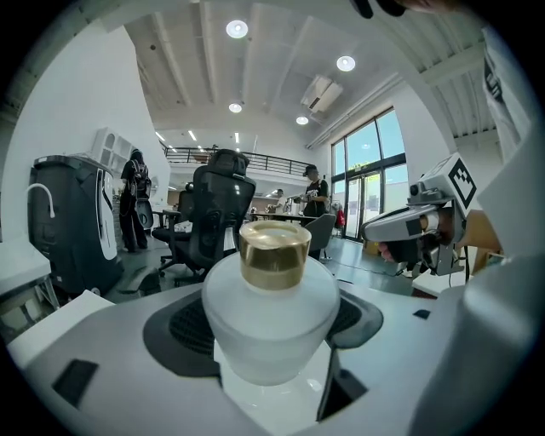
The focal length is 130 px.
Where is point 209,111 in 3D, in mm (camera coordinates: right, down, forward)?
(-2798, -4995, 4608)

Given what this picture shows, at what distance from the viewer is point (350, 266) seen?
190.4 cm

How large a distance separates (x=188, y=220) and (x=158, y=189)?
2.49 m

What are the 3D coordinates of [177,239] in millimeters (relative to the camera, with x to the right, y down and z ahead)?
(-885, 205, 1065)

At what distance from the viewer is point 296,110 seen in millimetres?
4776

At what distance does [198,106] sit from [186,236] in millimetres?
6780

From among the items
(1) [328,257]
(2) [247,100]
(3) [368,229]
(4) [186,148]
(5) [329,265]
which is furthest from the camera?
(4) [186,148]

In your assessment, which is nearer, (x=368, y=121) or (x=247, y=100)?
(x=368, y=121)

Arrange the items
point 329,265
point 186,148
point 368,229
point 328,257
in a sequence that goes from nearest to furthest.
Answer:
point 368,229
point 329,265
point 328,257
point 186,148

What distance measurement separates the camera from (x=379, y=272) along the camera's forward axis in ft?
5.17

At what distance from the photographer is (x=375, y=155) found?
332.2 centimetres

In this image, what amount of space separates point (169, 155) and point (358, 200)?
8.06 meters

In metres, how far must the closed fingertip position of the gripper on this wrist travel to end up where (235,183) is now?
0.81

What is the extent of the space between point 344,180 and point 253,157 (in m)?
4.11

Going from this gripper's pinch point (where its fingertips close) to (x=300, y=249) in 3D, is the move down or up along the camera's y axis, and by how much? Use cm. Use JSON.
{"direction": "up", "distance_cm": 3.8}

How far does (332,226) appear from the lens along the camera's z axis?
1.31m

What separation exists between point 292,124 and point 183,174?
18.878 ft

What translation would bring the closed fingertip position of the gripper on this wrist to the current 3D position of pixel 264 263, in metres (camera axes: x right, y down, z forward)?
(-0.011, -0.031, -0.050)

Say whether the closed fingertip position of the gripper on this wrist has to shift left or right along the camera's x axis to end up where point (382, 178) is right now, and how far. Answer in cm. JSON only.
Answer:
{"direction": "right", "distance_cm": 345.8}

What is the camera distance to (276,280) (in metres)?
0.06

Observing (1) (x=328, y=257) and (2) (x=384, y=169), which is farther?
(2) (x=384, y=169)

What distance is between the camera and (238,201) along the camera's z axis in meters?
0.93

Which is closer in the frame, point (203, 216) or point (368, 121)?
point (203, 216)

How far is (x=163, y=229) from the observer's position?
1210 millimetres

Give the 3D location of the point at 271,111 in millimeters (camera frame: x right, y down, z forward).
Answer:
(50, -5040, 5049)

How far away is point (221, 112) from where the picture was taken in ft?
15.57

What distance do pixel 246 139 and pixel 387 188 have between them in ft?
19.69
